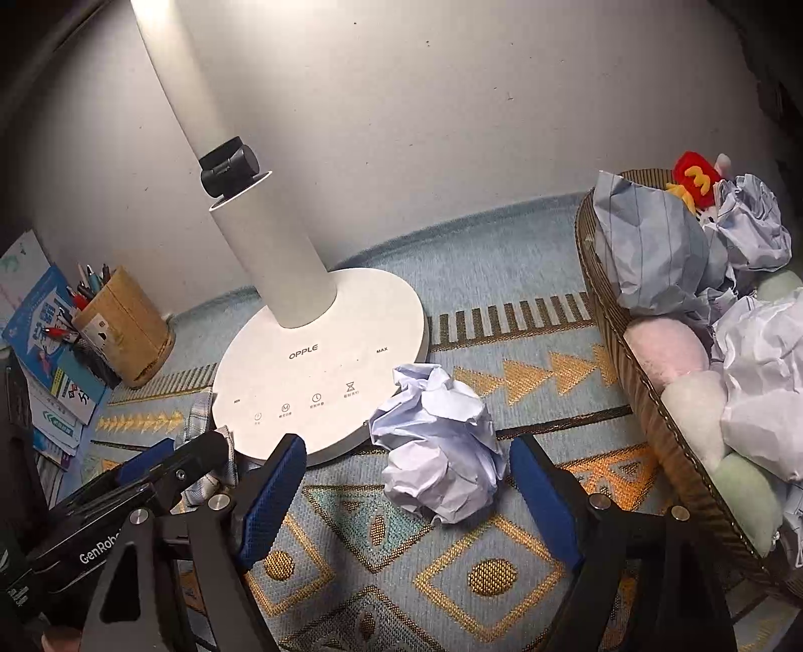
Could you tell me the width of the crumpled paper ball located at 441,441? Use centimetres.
3.5 cm
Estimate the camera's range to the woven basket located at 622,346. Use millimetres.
67 mm
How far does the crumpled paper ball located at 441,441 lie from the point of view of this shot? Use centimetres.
9.4 cm
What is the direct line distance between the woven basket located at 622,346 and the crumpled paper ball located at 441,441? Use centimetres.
6.1 cm
